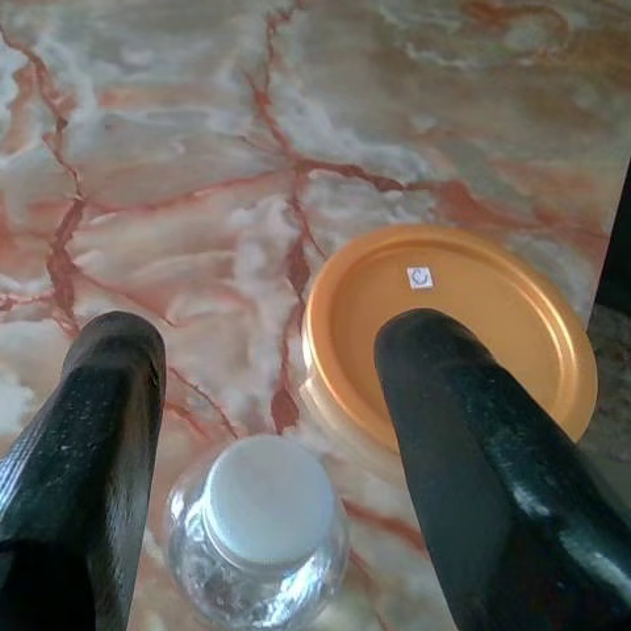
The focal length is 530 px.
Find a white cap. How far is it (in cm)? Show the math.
Pixel: (271, 502)
Endpoints: (205, 500), (334, 500)
Size in pixels = 334 - 205 = 129 px
Actual size ~ 2.9 cm
Depth = focal length * actual size / size in pixels = 530 * 2.9 / 129 = 11.9 cm
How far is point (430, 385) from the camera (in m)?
0.083
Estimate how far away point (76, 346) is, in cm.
10.0
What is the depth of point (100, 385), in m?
0.074
